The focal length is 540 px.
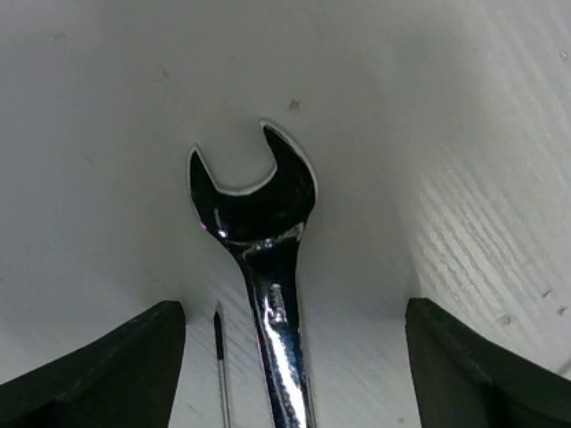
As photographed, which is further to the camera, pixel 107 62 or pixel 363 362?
pixel 363 362

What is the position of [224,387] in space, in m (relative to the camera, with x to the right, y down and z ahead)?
(-0.018, 0.051, 0.156)

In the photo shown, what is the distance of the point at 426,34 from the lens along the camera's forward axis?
0.406ft

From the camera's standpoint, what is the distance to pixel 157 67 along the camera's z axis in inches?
5.03

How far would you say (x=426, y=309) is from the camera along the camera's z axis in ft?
0.423

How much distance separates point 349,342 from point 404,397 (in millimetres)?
26

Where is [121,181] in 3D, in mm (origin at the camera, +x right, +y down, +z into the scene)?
(-41, -8, 137)

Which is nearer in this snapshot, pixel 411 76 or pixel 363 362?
pixel 411 76

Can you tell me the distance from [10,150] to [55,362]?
2.40 inches

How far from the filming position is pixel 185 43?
12.6 centimetres

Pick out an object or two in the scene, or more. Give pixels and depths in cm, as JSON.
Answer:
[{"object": "silver wrench", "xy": [279, 353], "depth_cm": 14.9}]

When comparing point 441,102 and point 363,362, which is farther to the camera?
point 363,362

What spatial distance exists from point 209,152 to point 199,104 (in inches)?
0.46

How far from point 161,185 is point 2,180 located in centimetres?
3.9

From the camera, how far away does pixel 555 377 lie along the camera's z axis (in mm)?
84

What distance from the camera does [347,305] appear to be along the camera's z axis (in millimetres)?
147

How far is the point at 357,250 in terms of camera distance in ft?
0.465

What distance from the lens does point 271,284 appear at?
0.141 m
